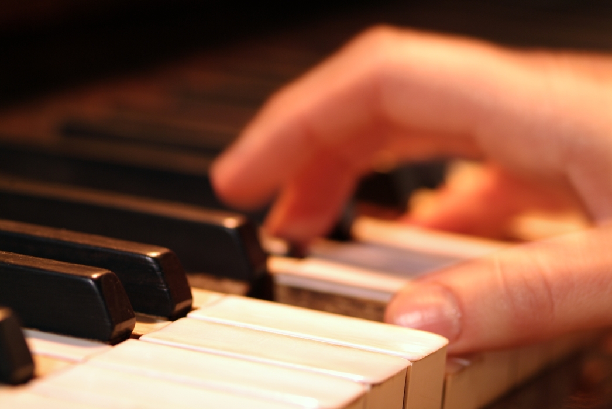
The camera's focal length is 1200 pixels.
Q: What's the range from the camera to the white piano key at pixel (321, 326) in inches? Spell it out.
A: Nine inches.
